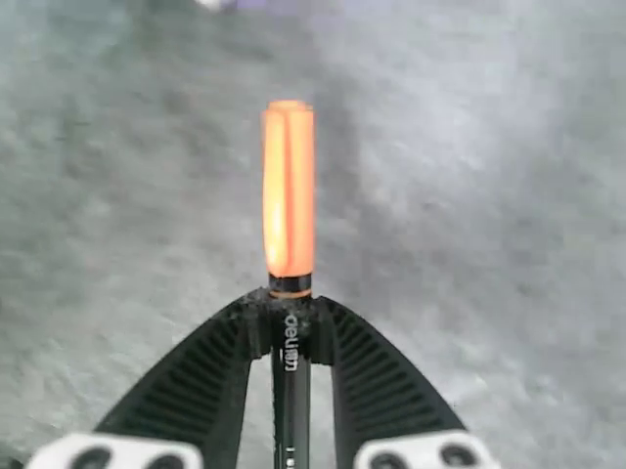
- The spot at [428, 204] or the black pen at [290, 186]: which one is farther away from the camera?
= spot at [428, 204]
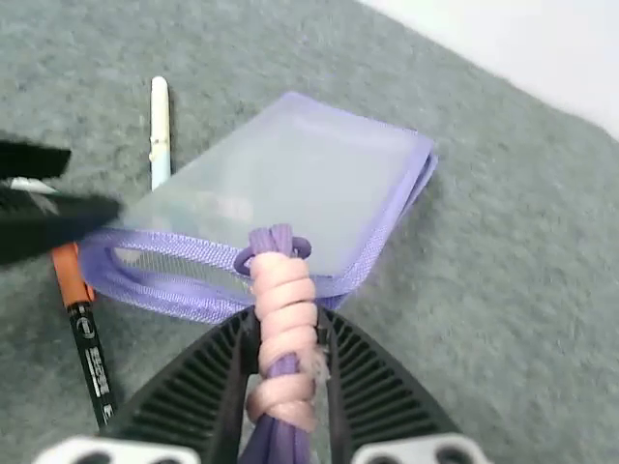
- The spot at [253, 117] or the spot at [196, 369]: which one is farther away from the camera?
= spot at [253, 117]
